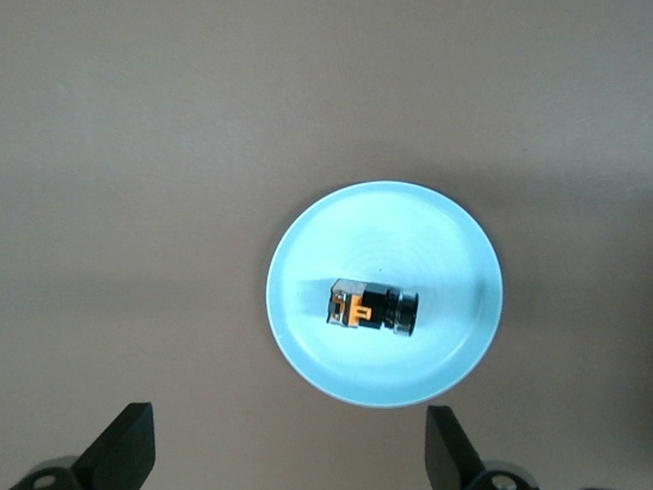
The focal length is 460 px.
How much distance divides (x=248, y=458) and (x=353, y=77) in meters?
0.345

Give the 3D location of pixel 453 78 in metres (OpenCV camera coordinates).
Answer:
(0.095, -0.126, 0.352)

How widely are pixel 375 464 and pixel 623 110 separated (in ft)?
1.167

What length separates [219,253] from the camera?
1.271 ft

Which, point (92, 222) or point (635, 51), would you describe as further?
point (92, 222)

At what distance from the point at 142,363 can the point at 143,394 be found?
0.031m

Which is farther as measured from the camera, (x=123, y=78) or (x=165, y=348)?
(x=165, y=348)

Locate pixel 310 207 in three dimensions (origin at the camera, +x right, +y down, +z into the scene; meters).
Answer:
(-0.012, -0.029, 0.356)

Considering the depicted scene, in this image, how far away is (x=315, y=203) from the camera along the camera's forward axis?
35.5cm

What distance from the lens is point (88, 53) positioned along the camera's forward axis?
362 mm

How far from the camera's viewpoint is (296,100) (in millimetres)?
361

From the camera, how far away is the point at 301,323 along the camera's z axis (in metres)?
0.387

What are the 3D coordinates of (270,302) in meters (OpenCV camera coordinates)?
(-0.045, 0.047, 0.373)

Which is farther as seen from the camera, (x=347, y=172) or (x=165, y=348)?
(x=165, y=348)

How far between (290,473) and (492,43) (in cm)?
40.1

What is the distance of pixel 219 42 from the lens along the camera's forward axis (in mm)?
356

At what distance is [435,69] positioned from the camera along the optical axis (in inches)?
13.85

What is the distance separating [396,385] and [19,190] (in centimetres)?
36.0

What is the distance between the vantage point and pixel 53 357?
41.3 centimetres

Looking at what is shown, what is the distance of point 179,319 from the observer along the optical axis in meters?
0.400

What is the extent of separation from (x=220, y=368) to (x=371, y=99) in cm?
26.1
